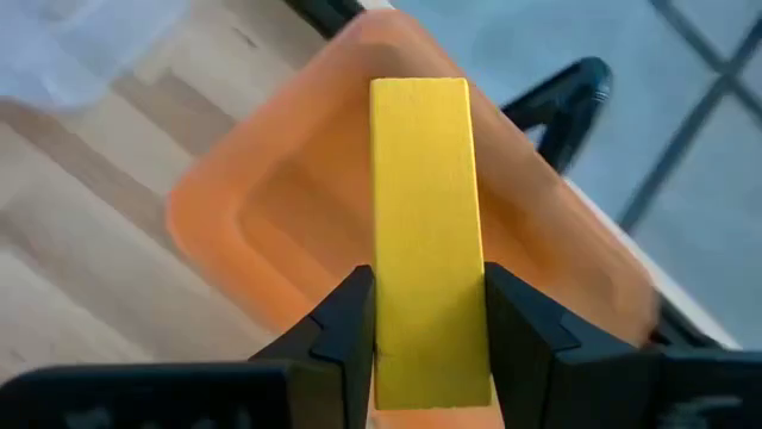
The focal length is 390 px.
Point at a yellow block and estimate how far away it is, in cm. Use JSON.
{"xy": [432, 359], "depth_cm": 9.1}
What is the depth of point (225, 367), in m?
0.036
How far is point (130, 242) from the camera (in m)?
0.193
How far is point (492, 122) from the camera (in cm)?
17.1
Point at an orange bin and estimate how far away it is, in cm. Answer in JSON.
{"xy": [270, 212], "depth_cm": 20.9}
